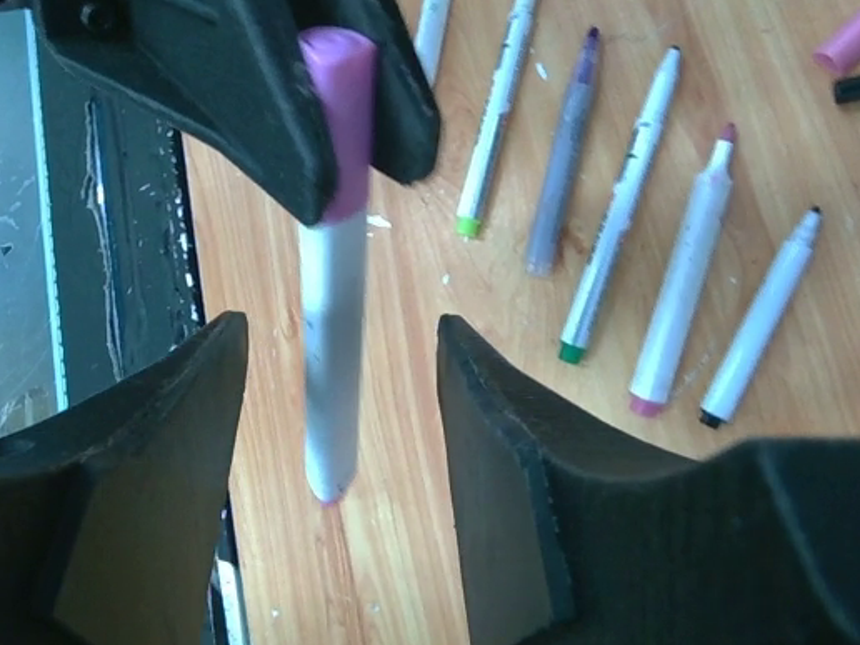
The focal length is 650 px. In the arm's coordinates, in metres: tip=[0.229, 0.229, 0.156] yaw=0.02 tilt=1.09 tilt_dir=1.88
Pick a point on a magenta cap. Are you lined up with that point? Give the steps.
Magenta cap: at (337, 54)
Where the gripper would land if it went straight down: (516, 336)
Offset right in the image ≈ 0.029 m (measured in the arm's xy plane; from this camera angle, the point appears left of the landing spot)
Offset up in the image ≈ 0.040 m
Image right, in the arm's axes = (cos(yaw), sin(yaw)) = (cos(0.02), sin(0.02)) = (1.000, 0.020)
Image up, in the arm's axes = (-sin(yaw), cos(yaw)) = (-0.020, 1.000)
Move = offset right × image right + offset up × image up = 0.029 × (1.000, 0.020) + 0.040 × (-0.020, 1.000) = (0.028, 0.041) m
Target = tip + move = (0.229, 0.229) + (0.028, 0.041) = (0.257, 0.270) m
Length of the move = √(0.028² + 0.041²) = 0.050 m
Lined up (within 0.02 m)? 0.050 ≥ 0.02, so no
